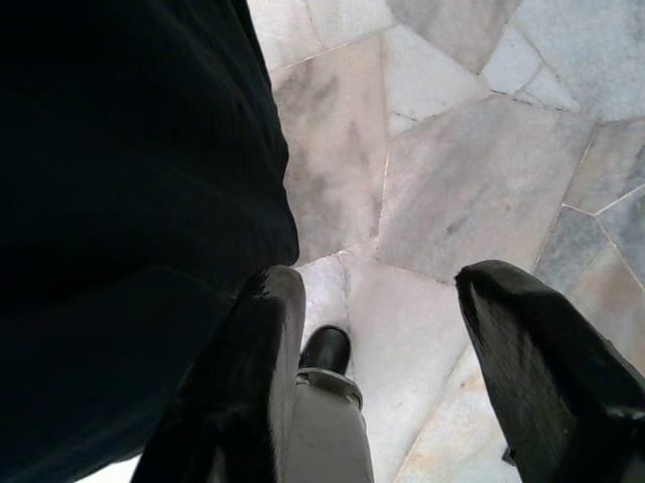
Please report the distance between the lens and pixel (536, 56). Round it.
Pixel (536, 56) sits about 67 cm away.

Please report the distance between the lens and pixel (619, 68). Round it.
Pixel (619, 68) sits about 67 cm away.

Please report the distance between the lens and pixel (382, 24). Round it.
Pixel (382, 24) sits about 68 cm away.

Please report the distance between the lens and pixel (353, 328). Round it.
Pixel (353, 328) sits about 64 cm away.

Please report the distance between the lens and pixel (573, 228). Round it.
Pixel (573, 228) sits about 64 cm away.

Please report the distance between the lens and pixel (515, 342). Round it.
Pixel (515, 342) sits about 7 cm away.

